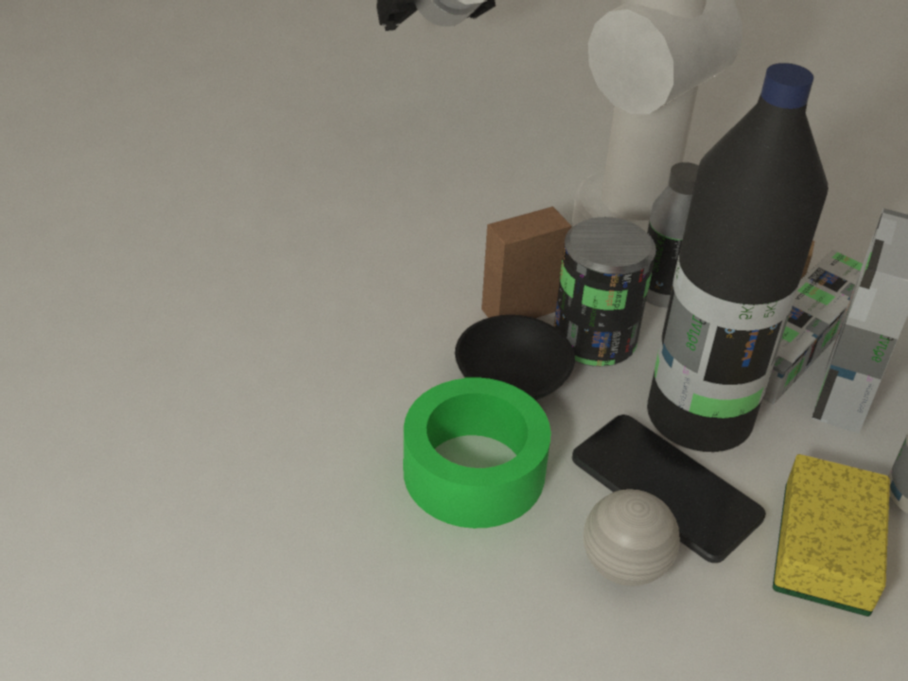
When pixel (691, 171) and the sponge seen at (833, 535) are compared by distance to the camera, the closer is the sponge seen at (833, 535).
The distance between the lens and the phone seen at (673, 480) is 859 mm.
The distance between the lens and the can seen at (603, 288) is 898 mm.
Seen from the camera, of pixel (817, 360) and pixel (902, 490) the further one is pixel (817, 360).
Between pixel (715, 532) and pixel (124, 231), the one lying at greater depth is pixel (124, 231).
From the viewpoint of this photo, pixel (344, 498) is 846 mm away.
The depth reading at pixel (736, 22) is 963 mm.
